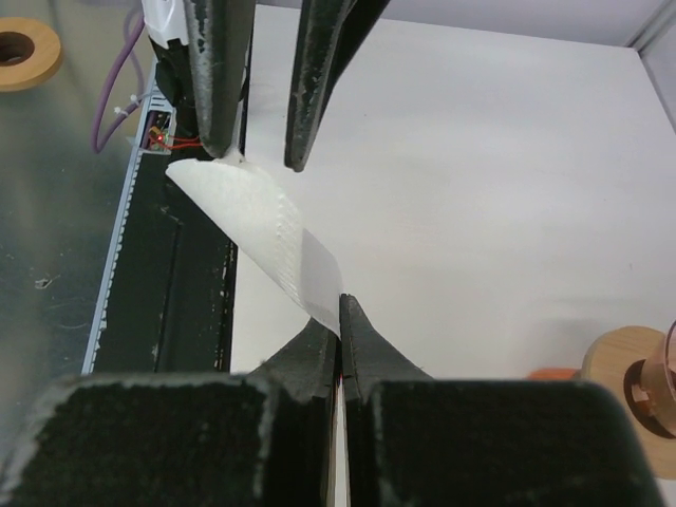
Question: Tell me the distance from the viewpoint to the point at column 42, row 279. (Unit: centimetres) Tell me briefly.
Answer: Approximately 43.1 centimetres.

Question: How far back from the lens is the point at column 34, row 265? (Unit: centimetres) Tell me briefly.
Answer: The depth is 43.6 centimetres.

Question: I'd like the distance from the camera to the point at column 25, row 75. (Unit: centimetres) Tell me briefly.
Answer: It's about 51.0 centimetres away.

Question: Tell me the distance between the camera and the point at column 161, row 279. (Unit: centimetres) Tell me briefly.
Answer: It's 44.9 centimetres away.

Question: how far away is the point at column 179, row 285 from the camera in this shot
(Unit: centimetres) Tell me briefly.
Answer: 44.9 centimetres, roughly.

Question: Depth of the point at column 631, row 114 from the viewer? (Unit: centimetres) Tell me briefly.
Answer: Estimated at 68.2 centimetres.

Question: how far apart the point at column 161, row 279 and the point at column 42, row 279
(Unit: centimetres) Tell me briefly.
Answer: They're about 12.0 centimetres apart.

